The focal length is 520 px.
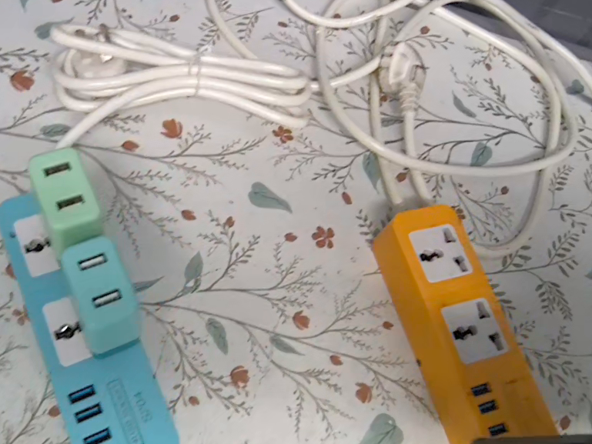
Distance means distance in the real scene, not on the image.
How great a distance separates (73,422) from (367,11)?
35.9 cm

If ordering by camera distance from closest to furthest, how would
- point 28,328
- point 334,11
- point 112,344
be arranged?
point 112,344 → point 28,328 → point 334,11

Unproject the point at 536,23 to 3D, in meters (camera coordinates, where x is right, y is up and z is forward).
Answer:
(0.225, 0.173, 0.562)

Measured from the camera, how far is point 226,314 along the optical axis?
1.025 ft

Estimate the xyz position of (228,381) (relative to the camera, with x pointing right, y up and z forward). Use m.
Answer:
(-0.040, -0.088, 0.293)

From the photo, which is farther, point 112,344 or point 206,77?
point 206,77

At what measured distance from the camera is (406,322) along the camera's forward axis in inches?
13.42

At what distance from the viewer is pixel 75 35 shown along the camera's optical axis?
0.328m

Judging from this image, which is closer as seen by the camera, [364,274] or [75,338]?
[75,338]

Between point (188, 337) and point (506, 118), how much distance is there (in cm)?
31.9

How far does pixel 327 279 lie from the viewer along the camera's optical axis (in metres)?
0.345

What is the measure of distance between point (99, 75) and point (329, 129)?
16.8cm

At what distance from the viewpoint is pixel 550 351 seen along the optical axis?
14.56 inches

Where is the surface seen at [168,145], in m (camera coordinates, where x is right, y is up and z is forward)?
(-0.089, 0.048, 0.360)

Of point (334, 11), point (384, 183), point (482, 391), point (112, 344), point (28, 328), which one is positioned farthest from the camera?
point (334, 11)

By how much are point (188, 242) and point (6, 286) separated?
11.2 cm

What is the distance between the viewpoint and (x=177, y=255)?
1.056 ft

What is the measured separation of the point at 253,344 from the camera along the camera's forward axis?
30.9 cm

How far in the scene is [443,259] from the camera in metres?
0.341

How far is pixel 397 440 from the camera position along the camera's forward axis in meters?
0.307

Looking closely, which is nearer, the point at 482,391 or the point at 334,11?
the point at 482,391

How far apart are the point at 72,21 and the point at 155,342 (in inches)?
9.43

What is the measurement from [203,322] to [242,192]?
9.3 cm
